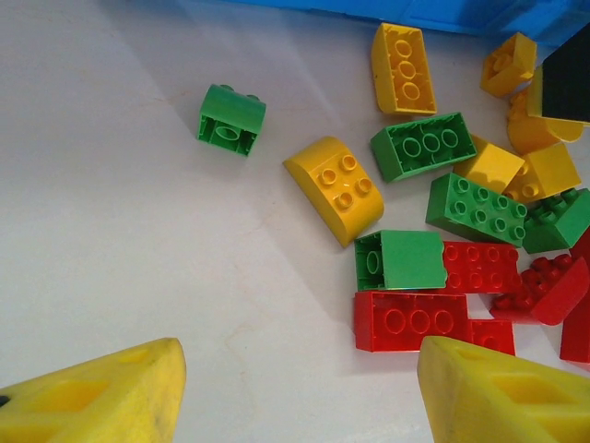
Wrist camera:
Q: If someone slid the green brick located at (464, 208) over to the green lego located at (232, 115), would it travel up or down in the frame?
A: up
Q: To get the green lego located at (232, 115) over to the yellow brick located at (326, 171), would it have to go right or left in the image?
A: right
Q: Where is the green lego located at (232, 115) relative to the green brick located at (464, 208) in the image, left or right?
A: left
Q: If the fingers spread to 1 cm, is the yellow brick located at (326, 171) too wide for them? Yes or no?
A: Yes.
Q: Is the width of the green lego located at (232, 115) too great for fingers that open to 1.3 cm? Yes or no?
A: Yes.
